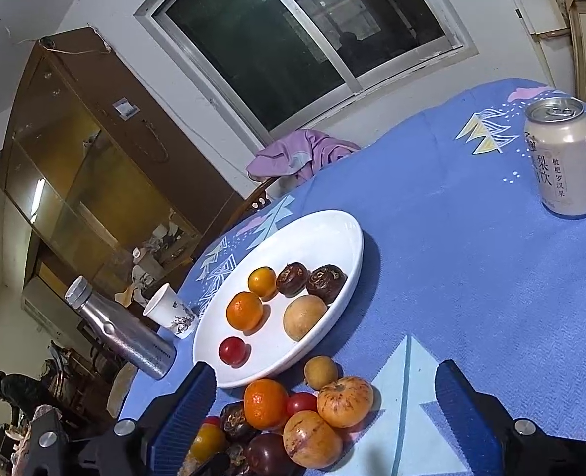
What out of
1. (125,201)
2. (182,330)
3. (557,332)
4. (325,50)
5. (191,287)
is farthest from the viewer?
(125,201)

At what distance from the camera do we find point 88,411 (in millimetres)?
2522

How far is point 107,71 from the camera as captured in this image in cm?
116.2

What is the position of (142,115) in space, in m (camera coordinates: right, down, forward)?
(-0.728, -0.609, 1.267)

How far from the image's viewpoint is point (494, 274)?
202mm

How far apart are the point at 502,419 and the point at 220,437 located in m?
0.23

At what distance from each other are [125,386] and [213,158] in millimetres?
1422

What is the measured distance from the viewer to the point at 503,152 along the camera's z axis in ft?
0.98

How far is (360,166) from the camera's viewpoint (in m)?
0.53

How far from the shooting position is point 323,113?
56.41 inches

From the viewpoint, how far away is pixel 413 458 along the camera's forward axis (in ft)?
0.46

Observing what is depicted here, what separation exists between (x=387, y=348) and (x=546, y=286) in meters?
0.14

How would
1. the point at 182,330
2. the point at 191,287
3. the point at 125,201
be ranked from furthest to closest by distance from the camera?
1. the point at 125,201
2. the point at 191,287
3. the point at 182,330

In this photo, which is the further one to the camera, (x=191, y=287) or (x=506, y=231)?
(x=191, y=287)

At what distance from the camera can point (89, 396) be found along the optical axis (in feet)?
8.66

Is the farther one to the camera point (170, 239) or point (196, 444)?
point (170, 239)

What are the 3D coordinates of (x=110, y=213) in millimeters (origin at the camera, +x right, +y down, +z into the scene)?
(-1168, -194, 1708)

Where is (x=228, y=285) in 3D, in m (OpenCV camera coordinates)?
(-0.097, 0.070, 0.450)

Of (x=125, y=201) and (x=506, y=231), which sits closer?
(x=506, y=231)

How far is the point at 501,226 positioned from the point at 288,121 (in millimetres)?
1416

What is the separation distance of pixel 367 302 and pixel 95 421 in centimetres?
377.2

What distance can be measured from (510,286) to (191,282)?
0.64m

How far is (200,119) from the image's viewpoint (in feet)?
4.72
